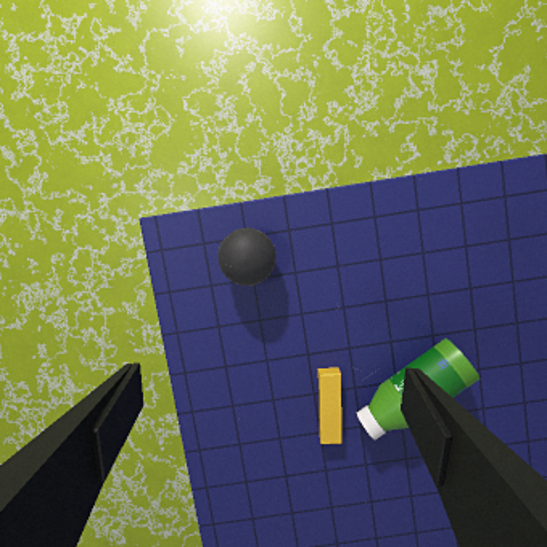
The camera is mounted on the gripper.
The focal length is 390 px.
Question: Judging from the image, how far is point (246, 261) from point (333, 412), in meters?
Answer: about 0.18 meters

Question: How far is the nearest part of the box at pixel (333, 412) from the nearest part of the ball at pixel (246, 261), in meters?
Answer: about 0.11 meters

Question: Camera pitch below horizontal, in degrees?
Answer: about 82°

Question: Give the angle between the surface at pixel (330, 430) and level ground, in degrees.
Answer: about 0°

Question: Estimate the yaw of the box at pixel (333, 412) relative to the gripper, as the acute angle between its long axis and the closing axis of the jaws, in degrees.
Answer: about 87°

